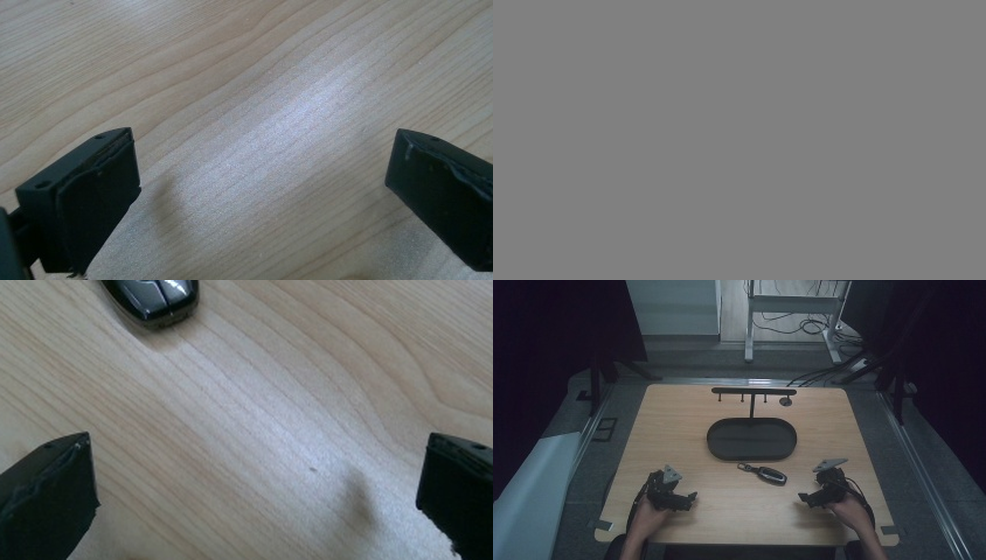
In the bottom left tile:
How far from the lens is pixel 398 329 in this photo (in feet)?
0.456

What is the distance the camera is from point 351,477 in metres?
0.120

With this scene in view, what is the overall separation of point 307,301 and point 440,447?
8.5cm

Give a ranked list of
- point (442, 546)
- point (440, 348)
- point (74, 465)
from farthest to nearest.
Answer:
1. point (440, 348)
2. point (442, 546)
3. point (74, 465)

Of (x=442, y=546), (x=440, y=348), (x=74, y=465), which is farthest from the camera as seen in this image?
(x=440, y=348)

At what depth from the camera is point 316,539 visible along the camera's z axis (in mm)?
113

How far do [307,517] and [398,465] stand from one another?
0.126ft

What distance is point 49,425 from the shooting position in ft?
0.396

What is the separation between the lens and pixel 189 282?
0.126m

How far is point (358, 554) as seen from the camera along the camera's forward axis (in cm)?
11.2

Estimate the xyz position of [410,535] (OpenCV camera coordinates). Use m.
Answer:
(0.056, 0.039, 0.115)

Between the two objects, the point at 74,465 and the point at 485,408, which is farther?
the point at 485,408

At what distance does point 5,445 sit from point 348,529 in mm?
129

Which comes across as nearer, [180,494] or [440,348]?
[180,494]

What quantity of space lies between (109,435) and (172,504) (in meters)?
0.036

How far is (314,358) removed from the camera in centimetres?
13.4

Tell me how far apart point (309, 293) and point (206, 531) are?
0.345 feet

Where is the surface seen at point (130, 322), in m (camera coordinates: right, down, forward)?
(-0.049, -0.041, 0.135)

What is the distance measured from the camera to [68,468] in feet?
0.228

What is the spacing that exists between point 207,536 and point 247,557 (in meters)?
0.015

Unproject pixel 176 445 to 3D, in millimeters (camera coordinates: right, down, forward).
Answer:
(-26, 10, 121)

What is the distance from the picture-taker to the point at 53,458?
6.8 cm
